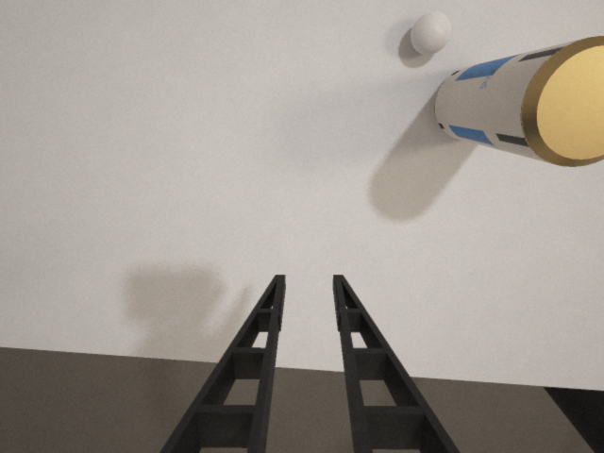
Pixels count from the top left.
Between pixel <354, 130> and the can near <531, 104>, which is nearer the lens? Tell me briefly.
The can near <531, 104>, by the look of it.
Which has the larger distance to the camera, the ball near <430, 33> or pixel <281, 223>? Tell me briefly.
Pixel <281, 223> is further.
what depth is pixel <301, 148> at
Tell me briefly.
Depth: 29.4 cm.
